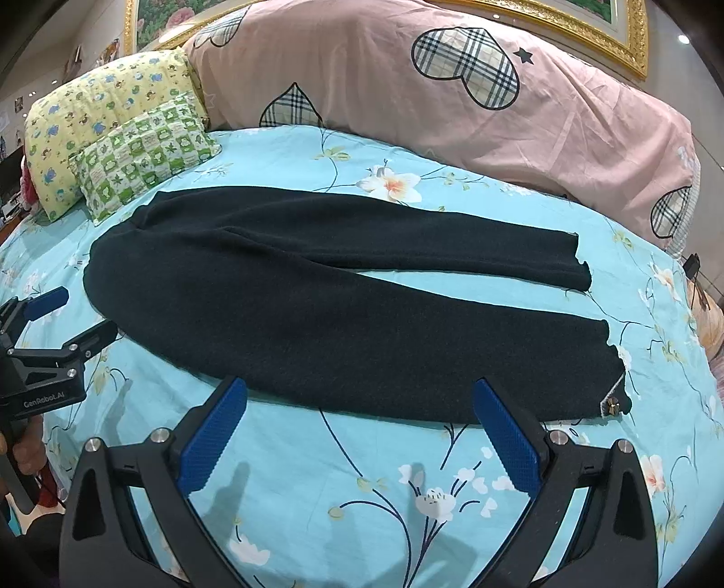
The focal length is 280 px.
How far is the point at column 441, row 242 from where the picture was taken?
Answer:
12.4 in
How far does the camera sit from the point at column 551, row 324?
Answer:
8.9 in
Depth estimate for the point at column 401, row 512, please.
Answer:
5.2 in
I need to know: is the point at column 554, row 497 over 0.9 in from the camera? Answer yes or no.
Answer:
yes
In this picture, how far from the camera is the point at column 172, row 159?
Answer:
18.4 in
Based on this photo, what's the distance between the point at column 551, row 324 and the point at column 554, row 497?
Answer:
9.2 in
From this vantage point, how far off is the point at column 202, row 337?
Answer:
8.5 in
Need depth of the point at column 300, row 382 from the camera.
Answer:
7.7 in
